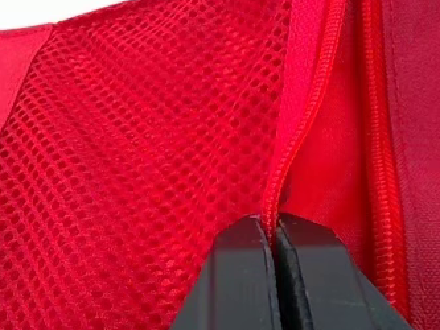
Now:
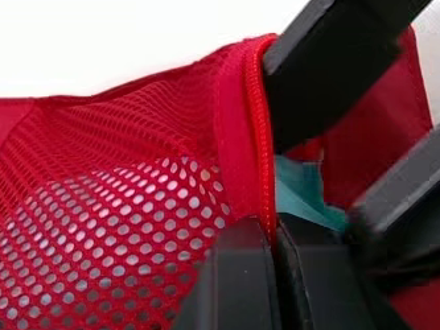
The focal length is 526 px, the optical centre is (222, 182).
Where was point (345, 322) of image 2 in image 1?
on the gripper
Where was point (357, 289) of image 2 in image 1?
on the gripper
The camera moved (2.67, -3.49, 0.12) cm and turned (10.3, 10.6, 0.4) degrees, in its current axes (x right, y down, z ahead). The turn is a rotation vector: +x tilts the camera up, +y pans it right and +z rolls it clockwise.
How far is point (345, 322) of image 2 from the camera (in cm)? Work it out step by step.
In image 1: it moves with the camera, so can't triangulate
Depth ≈ 6.4 cm
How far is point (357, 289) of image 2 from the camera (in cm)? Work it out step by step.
In image 1: it moves with the camera, so can't triangulate
Depth ≈ 6.9 cm
